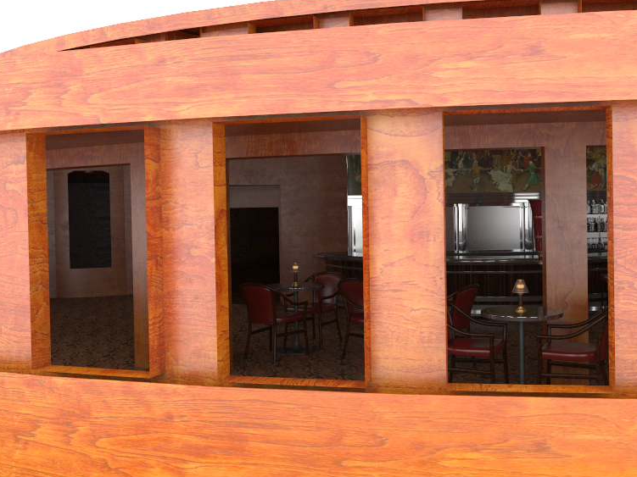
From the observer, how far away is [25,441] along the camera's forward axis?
15.3 feet

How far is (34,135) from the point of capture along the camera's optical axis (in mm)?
4685

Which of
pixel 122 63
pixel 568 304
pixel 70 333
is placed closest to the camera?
pixel 122 63

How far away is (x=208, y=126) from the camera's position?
435 cm

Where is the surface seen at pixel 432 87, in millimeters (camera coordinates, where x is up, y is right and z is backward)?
(763, 574, -3758)

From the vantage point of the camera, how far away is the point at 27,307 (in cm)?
489

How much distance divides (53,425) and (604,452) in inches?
122

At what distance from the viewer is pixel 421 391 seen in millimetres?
4060

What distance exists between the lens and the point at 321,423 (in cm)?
399

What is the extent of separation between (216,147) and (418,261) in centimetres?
128

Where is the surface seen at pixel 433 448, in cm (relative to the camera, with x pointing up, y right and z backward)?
(-107, 59, -384)

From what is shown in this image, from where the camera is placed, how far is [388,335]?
4.09 m

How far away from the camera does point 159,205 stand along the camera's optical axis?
4.45 m

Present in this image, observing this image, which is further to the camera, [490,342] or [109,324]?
[109,324]

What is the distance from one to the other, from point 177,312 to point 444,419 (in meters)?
1.67

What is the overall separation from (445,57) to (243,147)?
11.6 ft

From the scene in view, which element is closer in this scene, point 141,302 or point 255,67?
point 255,67

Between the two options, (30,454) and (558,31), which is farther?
(30,454)

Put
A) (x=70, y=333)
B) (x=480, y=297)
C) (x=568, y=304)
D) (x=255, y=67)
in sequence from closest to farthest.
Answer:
1. (x=255, y=67)
2. (x=568, y=304)
3. (x=70, y=333)
4. (x=480, y=297)

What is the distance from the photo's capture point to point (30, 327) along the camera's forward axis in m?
4.89

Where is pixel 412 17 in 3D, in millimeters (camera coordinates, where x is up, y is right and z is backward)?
(2106, 895, -7069)

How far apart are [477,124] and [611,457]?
3353mm

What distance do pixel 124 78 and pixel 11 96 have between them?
0.81 meters
